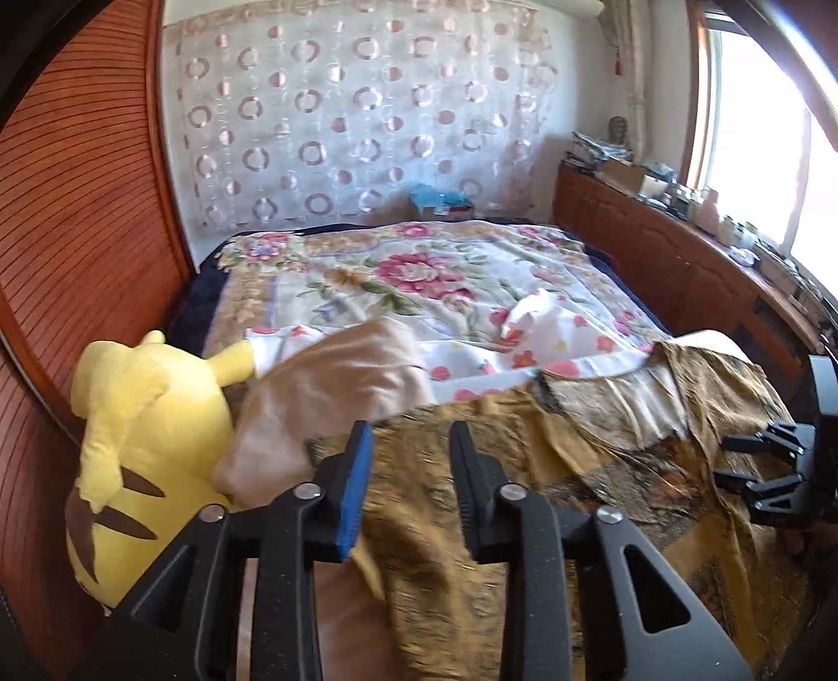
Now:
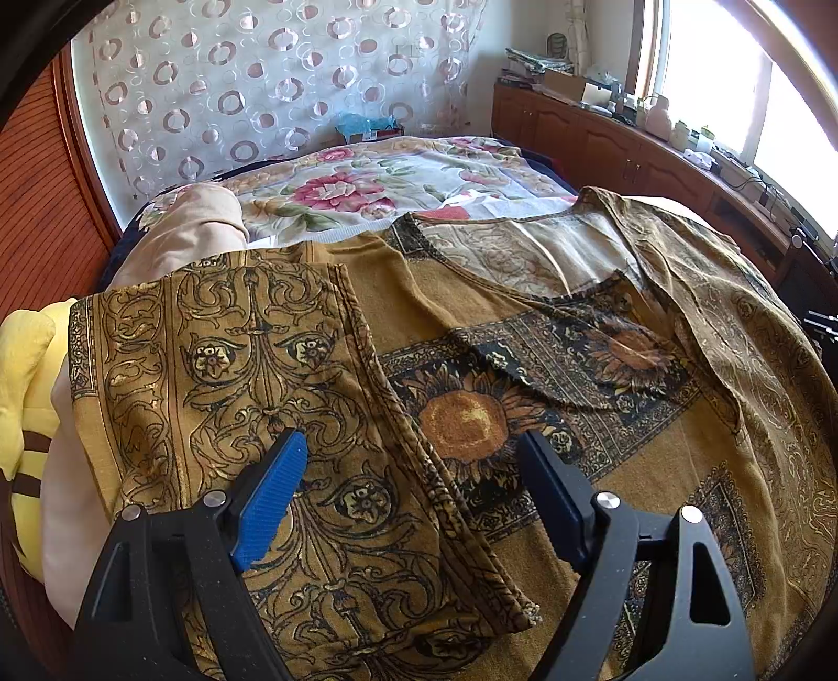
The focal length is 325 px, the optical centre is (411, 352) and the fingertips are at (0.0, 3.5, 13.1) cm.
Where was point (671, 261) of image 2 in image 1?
[708, 407]
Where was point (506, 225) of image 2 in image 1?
[604, 384]
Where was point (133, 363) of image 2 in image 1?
[379, 493]
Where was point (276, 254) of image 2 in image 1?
[467, 406]
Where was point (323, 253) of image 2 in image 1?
[493, 405]
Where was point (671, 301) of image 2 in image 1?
[701, 449]
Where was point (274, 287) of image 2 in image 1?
[476, 435]
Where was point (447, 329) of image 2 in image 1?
[573, 473]
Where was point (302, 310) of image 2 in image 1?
[494, 452]
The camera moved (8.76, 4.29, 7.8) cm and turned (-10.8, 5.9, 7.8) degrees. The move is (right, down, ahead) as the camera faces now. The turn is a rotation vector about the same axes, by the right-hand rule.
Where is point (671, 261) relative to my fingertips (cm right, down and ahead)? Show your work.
Same point in image 1: (708, 407)
Lens distortion: too large to triangulate
Estimated depth ≈ 19.5 cm
Right of the camera ≈ 21.5 cm
Down from the camera ≈ -7.5 cm
From the fingertips = (right, down, depth) - fingertips = (21.5, -7.5, 19.5) - (0.0, 3.5, 13.1) = (21.5, -11.0, 6.4) cm
Would closing now pinch that exact spot? no
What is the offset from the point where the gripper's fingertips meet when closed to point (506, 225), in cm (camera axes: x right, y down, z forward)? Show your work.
Same point in image 1: (604, 384)
Lens distortion: too large to triangulate
Estimated depth ≈ 20.7 cm
Right of the camera ≈ 6.6 cm
Down from the camera ≈ -8.8 cm
From the fingertips = (right, down, depth) - fingertips = (6.6, -8.8, 20.7) - (0.0, 3.5, 13.1) = (6.6, -12.3, 7.6) cm
Would closing now pinch that exact spot? no
